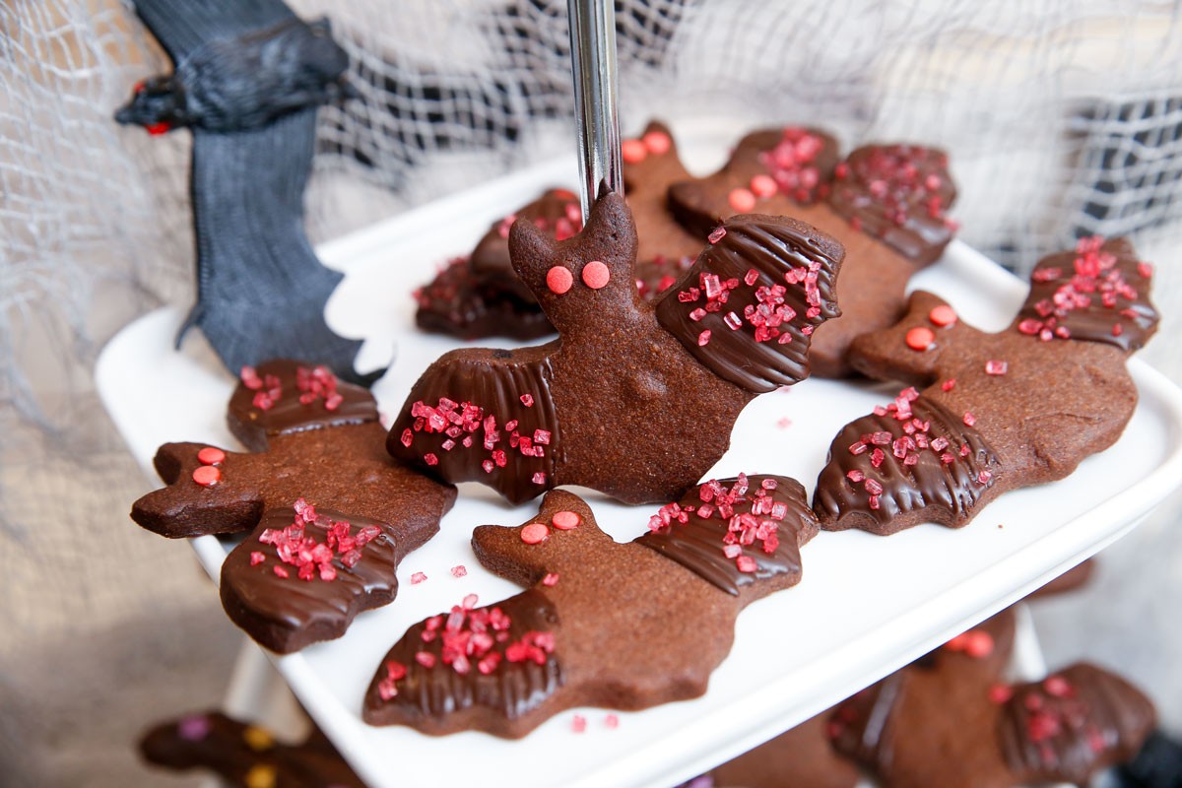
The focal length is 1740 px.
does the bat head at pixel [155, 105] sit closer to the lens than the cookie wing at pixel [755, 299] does No
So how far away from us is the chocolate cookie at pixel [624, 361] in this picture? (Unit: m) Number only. 0.342
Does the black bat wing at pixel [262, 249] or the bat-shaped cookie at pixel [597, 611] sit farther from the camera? black bat wing
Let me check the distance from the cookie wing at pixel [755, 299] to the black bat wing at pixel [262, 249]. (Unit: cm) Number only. 13.4
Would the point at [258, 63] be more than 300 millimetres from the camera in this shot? Yes
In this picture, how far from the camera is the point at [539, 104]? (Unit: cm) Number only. 49.9
